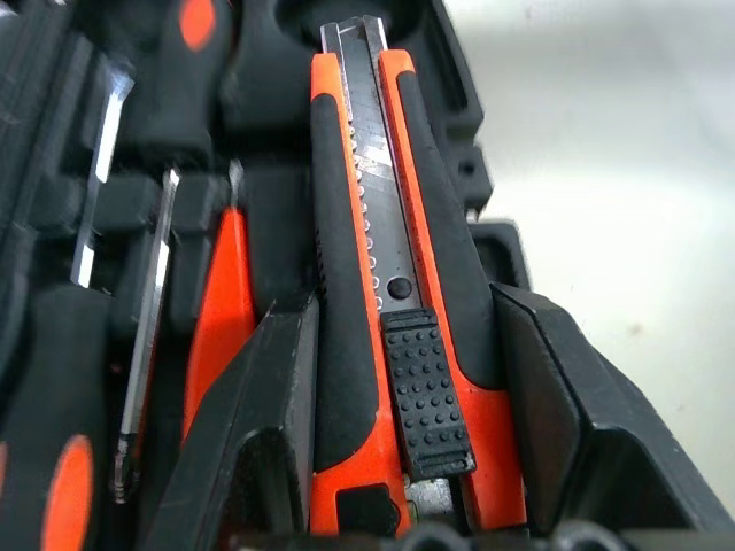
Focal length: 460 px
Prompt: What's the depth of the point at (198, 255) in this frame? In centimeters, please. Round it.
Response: around 12 centimeters

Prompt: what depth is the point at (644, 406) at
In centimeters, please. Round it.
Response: around 6 centimeters

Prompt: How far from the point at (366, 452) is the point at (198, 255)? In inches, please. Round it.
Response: around 3 inches

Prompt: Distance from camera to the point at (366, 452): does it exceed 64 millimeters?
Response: yes

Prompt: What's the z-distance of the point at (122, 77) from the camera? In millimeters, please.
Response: around 155 millimeters

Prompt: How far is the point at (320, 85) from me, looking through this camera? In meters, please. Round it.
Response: around 0.13 meters

